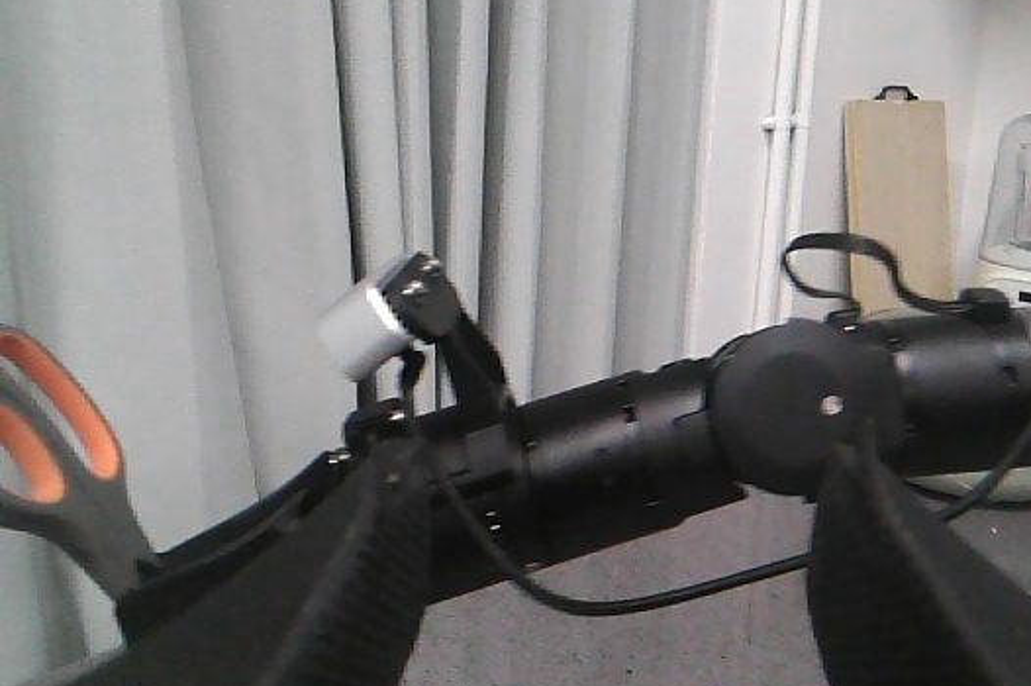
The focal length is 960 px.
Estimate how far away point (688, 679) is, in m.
0.647
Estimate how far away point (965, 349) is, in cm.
31.4
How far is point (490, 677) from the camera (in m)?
0.639
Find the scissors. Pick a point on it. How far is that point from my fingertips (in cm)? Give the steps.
Where the fingertips would meet: pixel (625, 510), depth ≈ 11.6 cm
Scissors: pixel (75, 504), depth ≈ 30.1 cm
Forward = object depth − fingertip depth = 30.1 − 11.6 = 18.5 cm
Right of the fingertips ≈ -17.0 cm
Down from the fingertips ≈ 5.0 cm
Distance = √(forward² + right² + down²) = √(18.5² + (-17.0)² + 5.0²) = 25.6 cm
